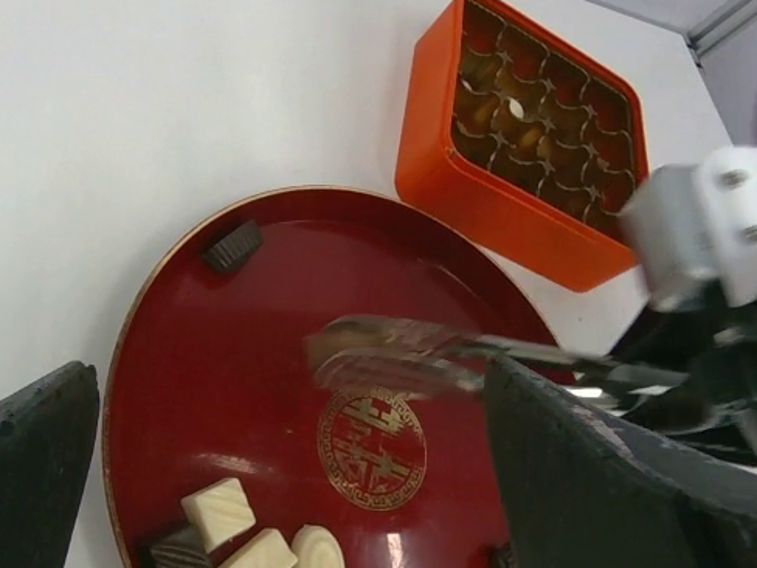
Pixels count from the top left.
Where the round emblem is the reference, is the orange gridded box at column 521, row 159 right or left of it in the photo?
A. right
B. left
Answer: A. right
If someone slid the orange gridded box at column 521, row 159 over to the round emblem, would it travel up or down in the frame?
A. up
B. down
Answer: B. down
